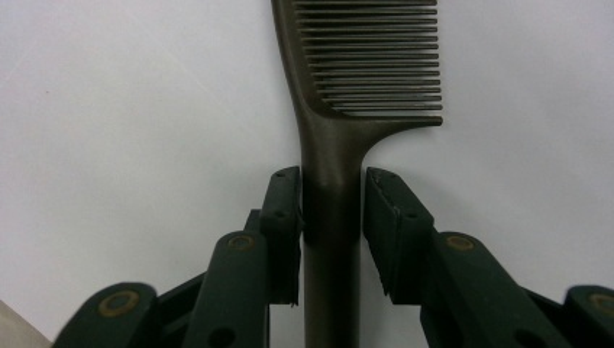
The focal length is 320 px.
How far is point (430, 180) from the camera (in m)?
0.109
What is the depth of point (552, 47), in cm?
10.0
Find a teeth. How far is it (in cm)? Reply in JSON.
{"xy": [369, 39], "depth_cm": 8.0}
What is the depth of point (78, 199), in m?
0.117
